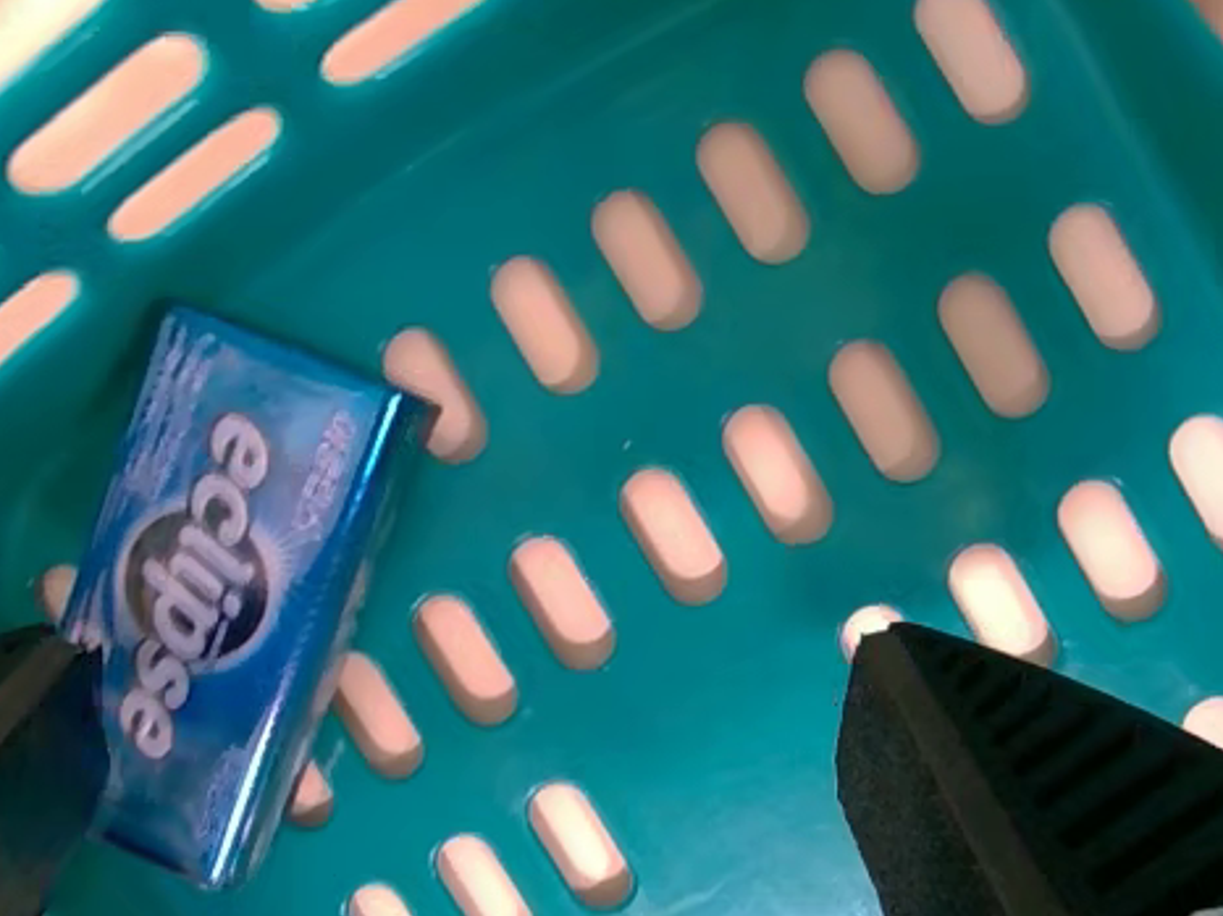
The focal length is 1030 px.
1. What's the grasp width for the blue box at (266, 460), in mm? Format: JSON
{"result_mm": 39}
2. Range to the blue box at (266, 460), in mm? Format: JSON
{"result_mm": 142}
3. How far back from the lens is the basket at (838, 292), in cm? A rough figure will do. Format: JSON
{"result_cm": 15}
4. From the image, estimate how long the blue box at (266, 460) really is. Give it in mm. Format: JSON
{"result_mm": 77}
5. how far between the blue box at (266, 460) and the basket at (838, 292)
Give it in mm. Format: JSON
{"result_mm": 87}
